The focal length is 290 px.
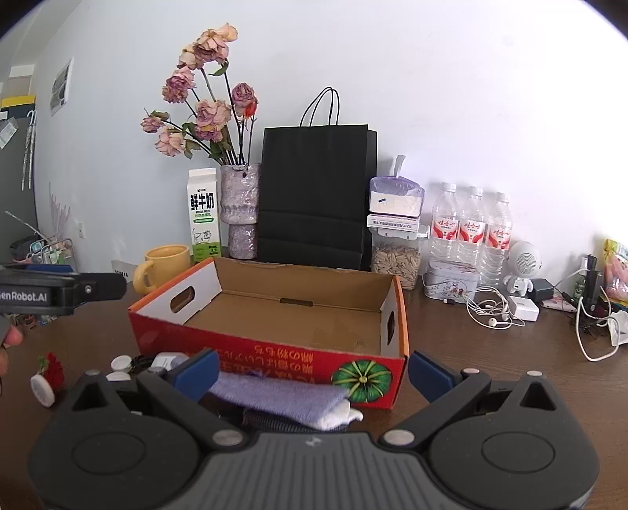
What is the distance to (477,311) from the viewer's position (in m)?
0.465

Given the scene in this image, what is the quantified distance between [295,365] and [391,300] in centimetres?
20.6

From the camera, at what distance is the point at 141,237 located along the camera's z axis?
3.408 ft

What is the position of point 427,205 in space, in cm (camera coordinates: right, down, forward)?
(25.3, -17.5, 60.5)

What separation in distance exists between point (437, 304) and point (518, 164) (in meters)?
0.376

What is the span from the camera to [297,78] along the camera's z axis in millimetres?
609

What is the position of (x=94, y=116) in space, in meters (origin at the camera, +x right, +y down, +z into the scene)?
(-1.100, -0.833, 0.961)

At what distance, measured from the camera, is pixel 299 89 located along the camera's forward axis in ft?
2.032

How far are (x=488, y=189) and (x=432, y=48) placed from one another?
358 millimetres

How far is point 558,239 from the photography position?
0.500m

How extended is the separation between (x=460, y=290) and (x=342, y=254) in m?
0.255

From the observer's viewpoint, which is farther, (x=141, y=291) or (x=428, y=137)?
(x=428, y=137)

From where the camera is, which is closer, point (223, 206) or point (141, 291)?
point (141, 291)

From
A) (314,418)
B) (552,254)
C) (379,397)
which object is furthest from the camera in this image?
(552,254)

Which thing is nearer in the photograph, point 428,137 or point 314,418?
point 314,418

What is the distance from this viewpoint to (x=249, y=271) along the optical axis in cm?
50.2

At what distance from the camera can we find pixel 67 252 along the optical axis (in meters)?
1.313

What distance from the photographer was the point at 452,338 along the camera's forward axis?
1.341ft

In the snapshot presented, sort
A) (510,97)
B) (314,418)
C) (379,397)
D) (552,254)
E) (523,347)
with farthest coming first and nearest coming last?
(552,254)
(510,97)
(523,347)
(379,397)
(314,418)

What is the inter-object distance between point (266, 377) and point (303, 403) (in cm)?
8.2

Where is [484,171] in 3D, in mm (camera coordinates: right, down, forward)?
(375, -247, 531)

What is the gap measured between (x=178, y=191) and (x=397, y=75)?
0.758 meters

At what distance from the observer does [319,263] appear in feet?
2.094
